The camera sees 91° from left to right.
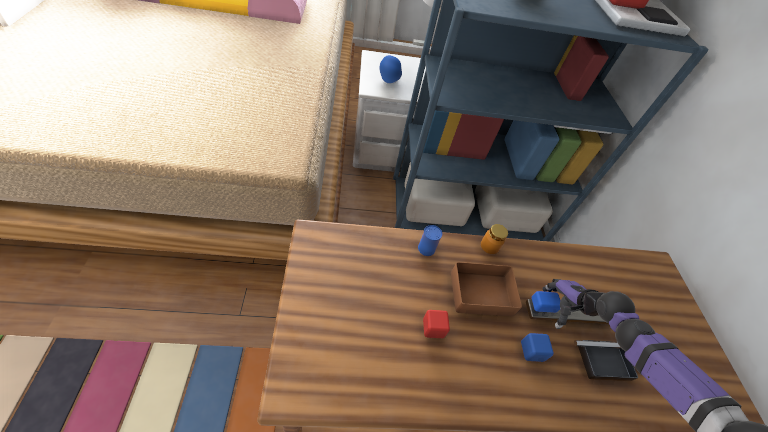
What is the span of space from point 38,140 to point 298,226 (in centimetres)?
105.2

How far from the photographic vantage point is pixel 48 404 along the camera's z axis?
1.424m

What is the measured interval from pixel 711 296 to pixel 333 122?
6.103 feet

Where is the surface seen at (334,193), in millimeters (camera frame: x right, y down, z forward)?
(-243, -111, 1868)

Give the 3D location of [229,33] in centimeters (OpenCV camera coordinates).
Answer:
(-83.3, -98.4, 204.9)

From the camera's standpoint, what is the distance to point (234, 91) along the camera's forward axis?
5.708 feet

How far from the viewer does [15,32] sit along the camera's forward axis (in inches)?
70.06

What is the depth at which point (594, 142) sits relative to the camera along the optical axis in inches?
69.44

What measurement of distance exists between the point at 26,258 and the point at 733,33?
119.12 inches

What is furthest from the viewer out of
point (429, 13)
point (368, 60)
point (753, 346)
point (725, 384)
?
point (429, 13)

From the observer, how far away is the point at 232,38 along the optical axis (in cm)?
202.2

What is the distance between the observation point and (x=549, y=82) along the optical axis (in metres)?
1.799

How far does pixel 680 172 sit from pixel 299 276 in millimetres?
1482

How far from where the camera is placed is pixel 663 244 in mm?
1519

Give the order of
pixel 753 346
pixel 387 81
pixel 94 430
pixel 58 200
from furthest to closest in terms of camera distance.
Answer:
1. pixel 387 81
2. pixel 58 200
3. pixel 94 430
4. pixel 753 346

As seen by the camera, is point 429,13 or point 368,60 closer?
point 368,60

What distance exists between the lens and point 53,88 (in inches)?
62.10

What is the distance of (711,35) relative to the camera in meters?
1.395

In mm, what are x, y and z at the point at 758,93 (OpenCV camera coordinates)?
(1198, -392, 1216)

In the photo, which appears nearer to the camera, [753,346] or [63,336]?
[753,346]

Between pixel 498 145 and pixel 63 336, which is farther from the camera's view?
pixel 498 145

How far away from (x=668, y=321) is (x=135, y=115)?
207.7 centimetres

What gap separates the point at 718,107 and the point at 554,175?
68.3 cm
